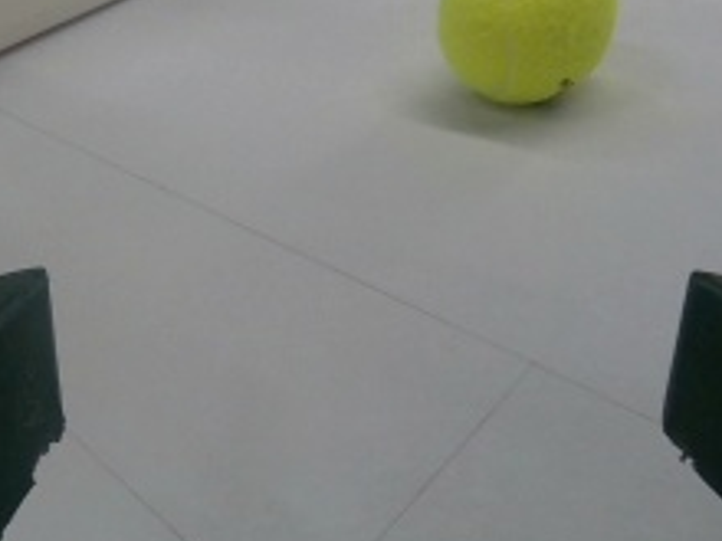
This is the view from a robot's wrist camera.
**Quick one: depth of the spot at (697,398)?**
92 mm

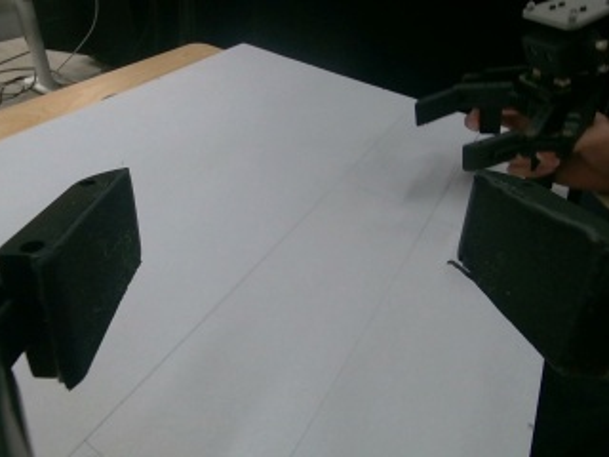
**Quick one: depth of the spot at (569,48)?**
320 mm

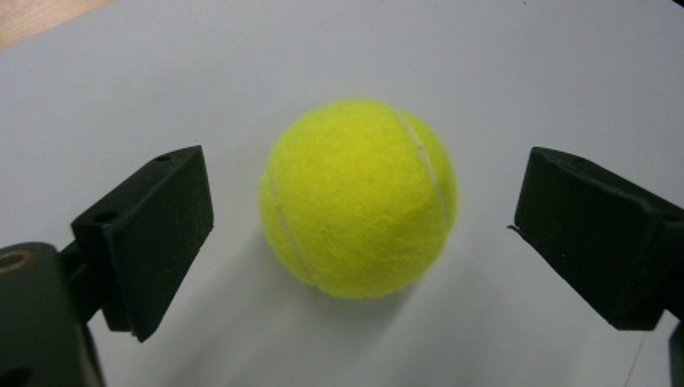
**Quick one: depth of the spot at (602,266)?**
72 mm

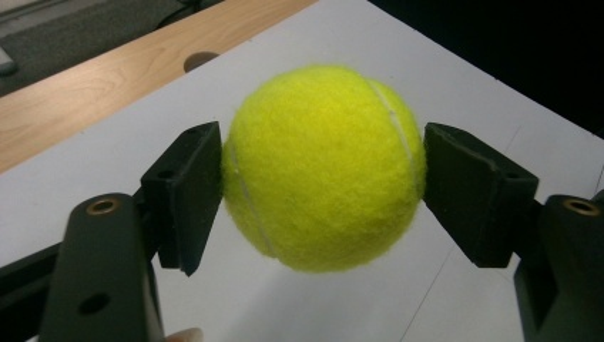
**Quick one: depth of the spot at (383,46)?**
396 mm

